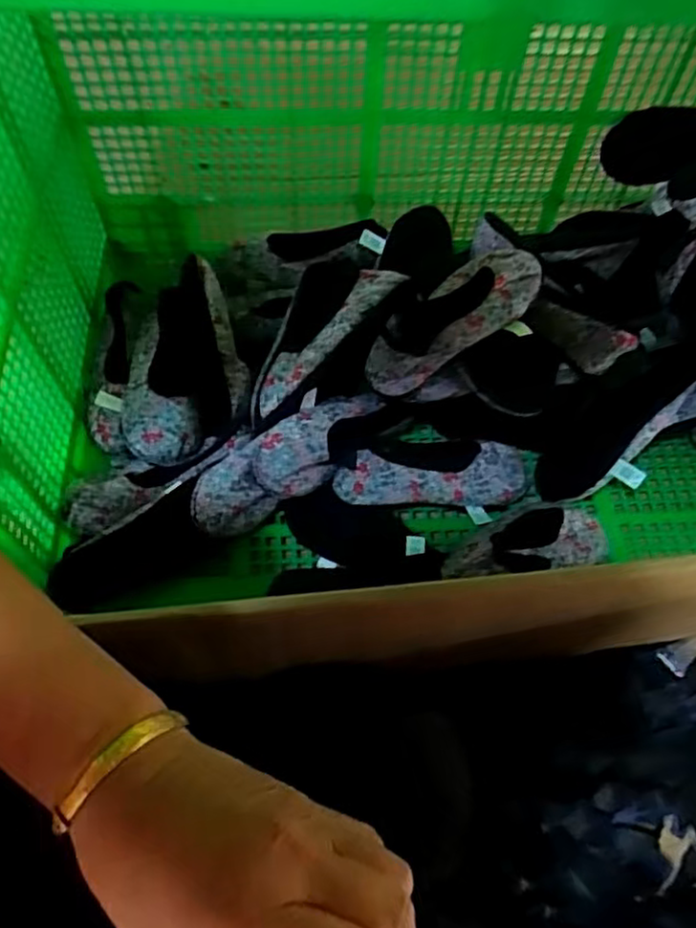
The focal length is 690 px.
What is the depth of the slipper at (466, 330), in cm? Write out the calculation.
Opposite edges: (366, 377), (537, 259)
True size across the line of sight: about 22.2 cm
Size in the image = sqrt((537 - 366)^2 + (377 - 259)^2) = 208 px
Distance from the camera = focal length * true size / size in the image = 690 * 22.2 / 208 = 73.6 cm
